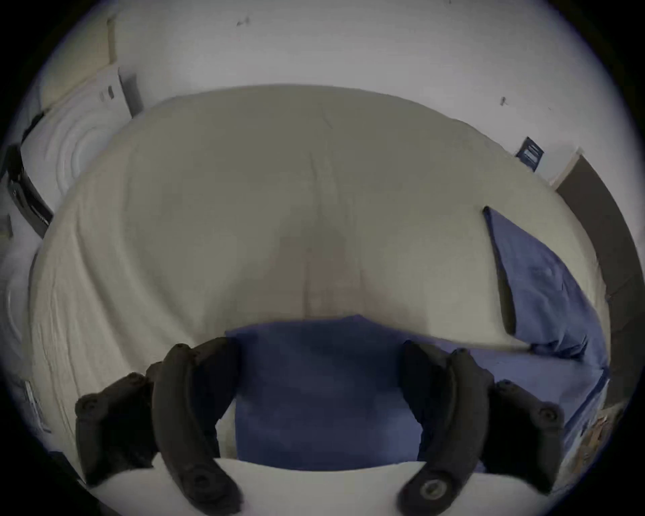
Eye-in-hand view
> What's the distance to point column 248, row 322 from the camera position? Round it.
approximately 10cm
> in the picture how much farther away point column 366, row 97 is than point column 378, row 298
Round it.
approximately 26cm
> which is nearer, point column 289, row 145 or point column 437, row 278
point column 437, row 278
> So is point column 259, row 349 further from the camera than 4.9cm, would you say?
yes
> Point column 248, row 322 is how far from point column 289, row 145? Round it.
approximately 20cm
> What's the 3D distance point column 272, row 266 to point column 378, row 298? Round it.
approximately 7cm
